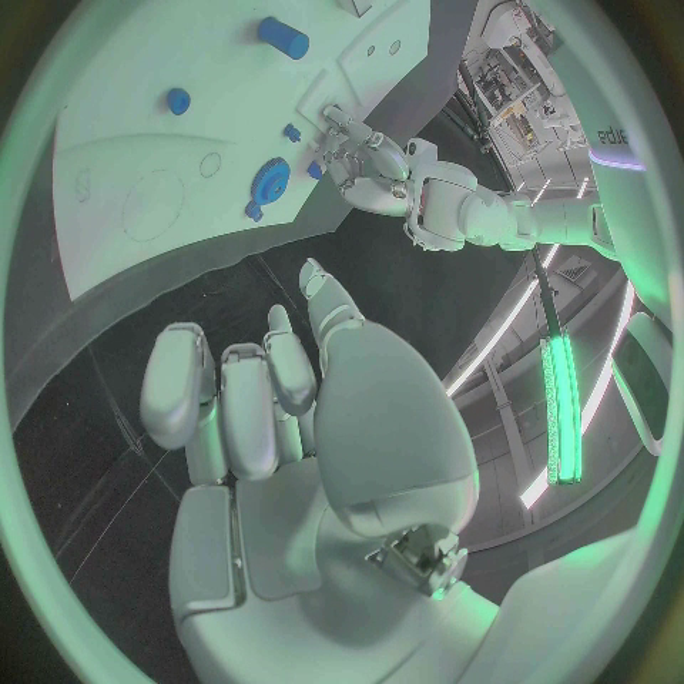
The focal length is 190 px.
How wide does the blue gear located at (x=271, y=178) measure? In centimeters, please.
5.9 cm
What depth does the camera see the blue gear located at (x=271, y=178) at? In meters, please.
0.211 m
